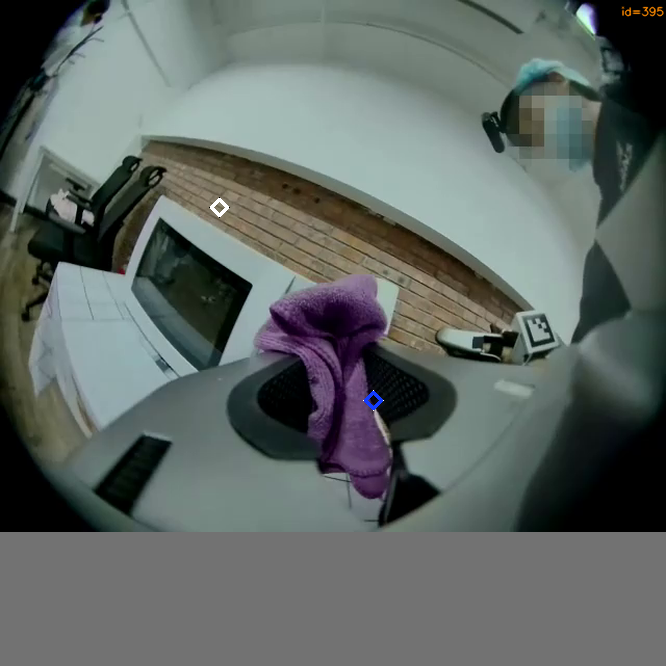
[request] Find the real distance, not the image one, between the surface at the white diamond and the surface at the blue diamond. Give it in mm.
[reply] 1010
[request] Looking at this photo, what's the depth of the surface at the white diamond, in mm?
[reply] 724
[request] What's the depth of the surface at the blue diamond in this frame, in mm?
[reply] 90
